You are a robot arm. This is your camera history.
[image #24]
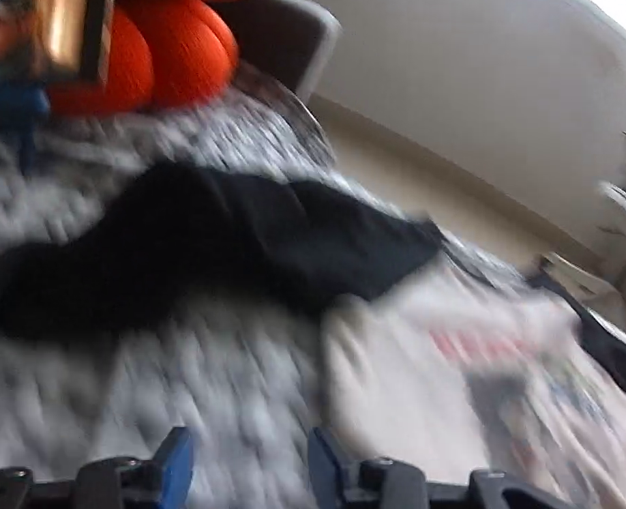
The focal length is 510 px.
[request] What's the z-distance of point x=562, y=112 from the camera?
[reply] 80.3 inches
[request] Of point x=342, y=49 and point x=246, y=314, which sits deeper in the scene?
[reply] point x=342, y=49
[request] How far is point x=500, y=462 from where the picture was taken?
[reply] 9.7 inches
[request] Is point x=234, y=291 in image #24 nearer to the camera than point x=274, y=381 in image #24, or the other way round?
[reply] point x=274, y=381 in image #24
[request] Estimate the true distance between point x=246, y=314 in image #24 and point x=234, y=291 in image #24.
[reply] 0.7 inches
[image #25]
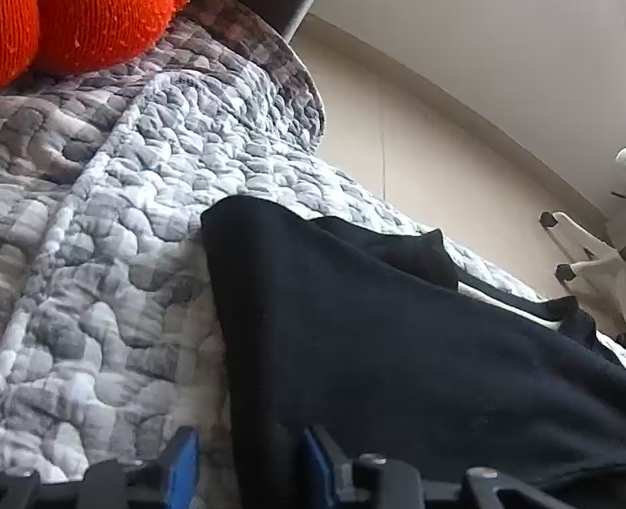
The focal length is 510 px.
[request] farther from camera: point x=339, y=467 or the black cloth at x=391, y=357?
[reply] the black cloth at x=391, y=357
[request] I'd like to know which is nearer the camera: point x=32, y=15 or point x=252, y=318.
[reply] point x=252, y=318
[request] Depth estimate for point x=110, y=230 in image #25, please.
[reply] 7.4 inches
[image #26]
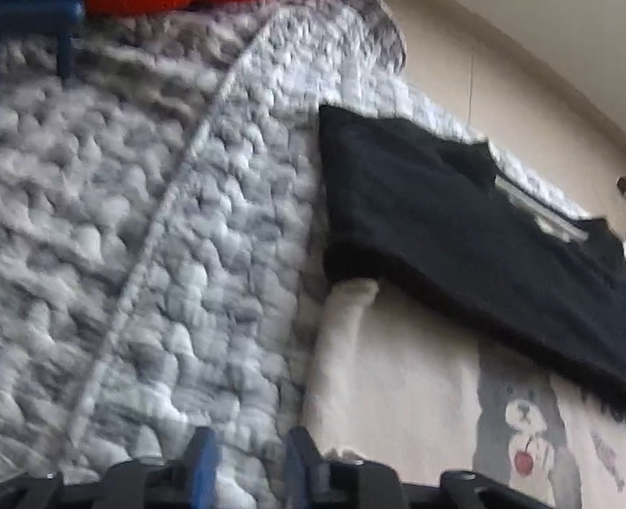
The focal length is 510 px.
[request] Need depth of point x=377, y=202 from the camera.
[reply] 11.0 inches
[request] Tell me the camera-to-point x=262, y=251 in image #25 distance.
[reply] 7.8 inches
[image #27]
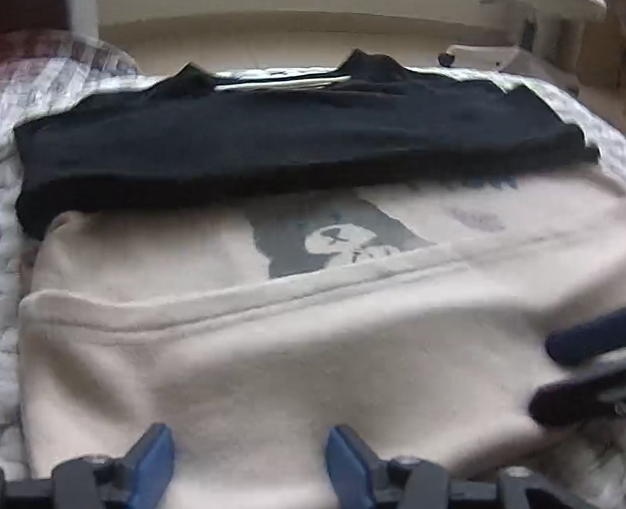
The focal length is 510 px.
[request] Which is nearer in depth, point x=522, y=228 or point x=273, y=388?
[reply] point x=273, y=388
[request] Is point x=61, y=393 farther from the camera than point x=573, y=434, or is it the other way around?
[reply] point x=573, y=434
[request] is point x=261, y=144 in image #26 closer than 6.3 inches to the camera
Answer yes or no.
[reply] no
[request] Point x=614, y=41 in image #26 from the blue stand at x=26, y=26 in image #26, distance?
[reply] 86.4 inches
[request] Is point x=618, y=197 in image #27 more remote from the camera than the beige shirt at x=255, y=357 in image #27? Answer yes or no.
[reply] yes
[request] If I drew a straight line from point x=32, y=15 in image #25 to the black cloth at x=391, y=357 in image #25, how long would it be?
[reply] 9.4 inches
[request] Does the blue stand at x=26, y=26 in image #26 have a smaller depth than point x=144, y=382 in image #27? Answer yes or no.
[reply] no
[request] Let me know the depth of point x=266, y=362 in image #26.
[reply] 8.8 inches
